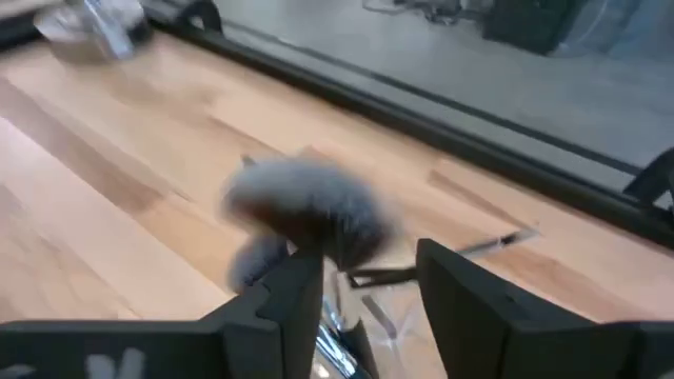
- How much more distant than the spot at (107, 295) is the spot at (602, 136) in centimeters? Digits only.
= 150.2
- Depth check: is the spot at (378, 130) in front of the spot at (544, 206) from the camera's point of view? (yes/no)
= no
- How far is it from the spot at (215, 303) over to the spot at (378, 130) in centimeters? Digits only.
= 22.7
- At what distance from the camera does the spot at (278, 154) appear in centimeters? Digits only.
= 32.9
